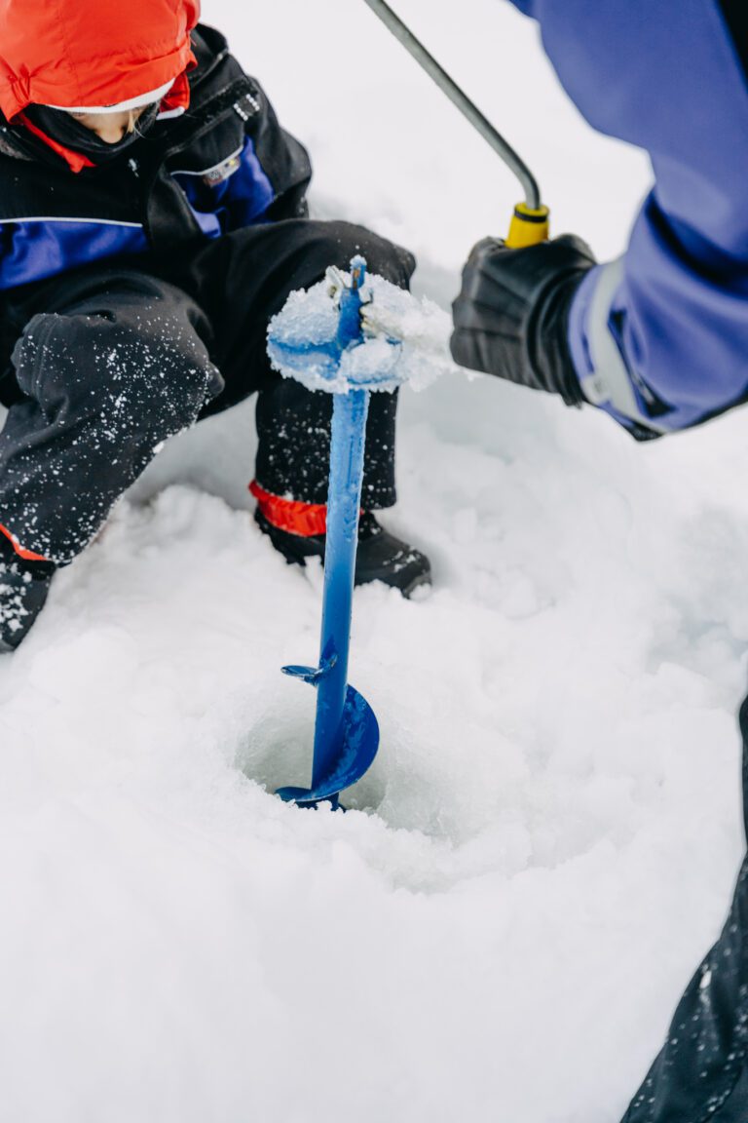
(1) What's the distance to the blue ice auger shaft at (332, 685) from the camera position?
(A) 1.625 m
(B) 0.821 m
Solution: A
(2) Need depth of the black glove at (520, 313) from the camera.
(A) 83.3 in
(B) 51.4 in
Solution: B
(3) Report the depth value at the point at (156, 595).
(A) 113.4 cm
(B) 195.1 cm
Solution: B
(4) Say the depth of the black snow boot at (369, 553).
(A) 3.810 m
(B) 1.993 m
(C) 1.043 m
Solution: B
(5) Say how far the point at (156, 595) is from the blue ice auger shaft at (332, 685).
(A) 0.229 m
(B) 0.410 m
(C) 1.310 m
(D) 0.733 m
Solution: B
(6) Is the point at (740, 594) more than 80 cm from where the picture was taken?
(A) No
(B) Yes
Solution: B
